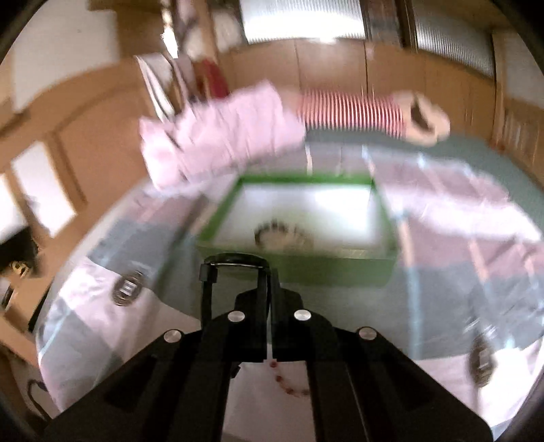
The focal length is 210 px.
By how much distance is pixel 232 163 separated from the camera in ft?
1.97

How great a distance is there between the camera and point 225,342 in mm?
64

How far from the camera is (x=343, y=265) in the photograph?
0.24m

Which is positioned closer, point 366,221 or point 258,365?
point 258,365

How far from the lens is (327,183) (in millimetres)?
397

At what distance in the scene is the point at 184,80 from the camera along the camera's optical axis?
2.305 feet

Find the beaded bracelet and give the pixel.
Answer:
(282,233)

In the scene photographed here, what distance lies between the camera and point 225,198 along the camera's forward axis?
0.37 metres

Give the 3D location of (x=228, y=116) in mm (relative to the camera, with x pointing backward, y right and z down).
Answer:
(-622, -135, -348)

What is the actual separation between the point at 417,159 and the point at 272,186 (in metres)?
0.51

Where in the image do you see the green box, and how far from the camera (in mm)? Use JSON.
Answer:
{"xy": [340, 268], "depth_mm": 248}

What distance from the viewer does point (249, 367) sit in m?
0.20

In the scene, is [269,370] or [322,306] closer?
[269,370]

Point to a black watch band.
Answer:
(235, 260)

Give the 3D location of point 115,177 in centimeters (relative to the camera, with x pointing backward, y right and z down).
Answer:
(-50.3, -47.0, -13.3)

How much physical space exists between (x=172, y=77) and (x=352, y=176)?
0.80 metres

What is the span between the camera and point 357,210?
39.7cm

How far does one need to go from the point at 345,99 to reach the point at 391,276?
0.90m

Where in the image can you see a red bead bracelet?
(278,378)

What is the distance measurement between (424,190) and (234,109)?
0.64 meters

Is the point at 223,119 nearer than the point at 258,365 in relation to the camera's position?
No
